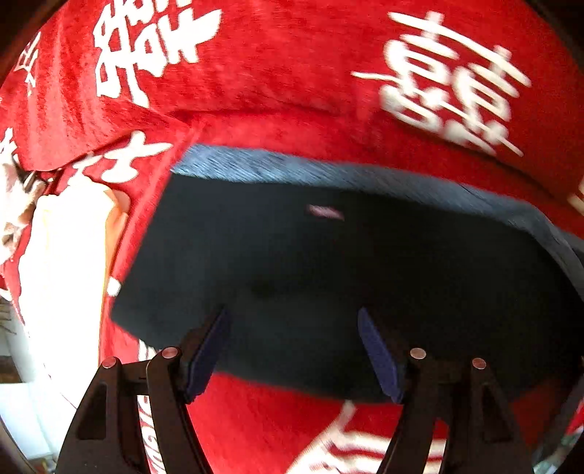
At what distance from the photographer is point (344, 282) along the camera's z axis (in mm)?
160

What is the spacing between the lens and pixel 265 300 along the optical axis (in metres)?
0.159

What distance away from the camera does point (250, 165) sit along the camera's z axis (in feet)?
0.620

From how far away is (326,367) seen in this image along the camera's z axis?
0.476 ft

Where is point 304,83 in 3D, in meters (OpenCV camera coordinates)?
(0.011, -0.155, 0.171)

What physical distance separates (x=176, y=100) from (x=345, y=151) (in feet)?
0.671

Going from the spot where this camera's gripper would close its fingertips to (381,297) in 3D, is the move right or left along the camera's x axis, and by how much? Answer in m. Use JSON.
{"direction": "right", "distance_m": 0.065}

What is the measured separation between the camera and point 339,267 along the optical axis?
16.4 centimetres

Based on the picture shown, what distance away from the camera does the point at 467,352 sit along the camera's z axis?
12.8 centimetres

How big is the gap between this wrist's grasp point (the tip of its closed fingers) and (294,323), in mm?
30

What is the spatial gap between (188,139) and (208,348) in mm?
270

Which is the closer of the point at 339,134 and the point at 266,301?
the point at 266,301

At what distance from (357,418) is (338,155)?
0.252m

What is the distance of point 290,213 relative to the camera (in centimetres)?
17.6

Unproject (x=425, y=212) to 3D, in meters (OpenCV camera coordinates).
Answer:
(0.110, -0.030, 0.164)

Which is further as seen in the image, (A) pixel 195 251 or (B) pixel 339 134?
(B) pixel 339 134

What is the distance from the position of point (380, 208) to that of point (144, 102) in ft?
0.957

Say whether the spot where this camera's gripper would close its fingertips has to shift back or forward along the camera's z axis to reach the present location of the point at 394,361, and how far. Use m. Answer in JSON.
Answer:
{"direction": "back", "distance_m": 0.059}

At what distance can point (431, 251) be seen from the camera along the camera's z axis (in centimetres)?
15.7

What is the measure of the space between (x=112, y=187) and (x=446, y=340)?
432 mm

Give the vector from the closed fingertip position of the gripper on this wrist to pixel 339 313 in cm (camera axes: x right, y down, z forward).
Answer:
(3.4, 1.2, 2.4)

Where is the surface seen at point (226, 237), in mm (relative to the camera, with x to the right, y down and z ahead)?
(-52, -9, 172)

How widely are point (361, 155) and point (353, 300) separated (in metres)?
0.156

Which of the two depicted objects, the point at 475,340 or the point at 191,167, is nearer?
the point at 475,340

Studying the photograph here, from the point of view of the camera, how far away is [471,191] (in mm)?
155
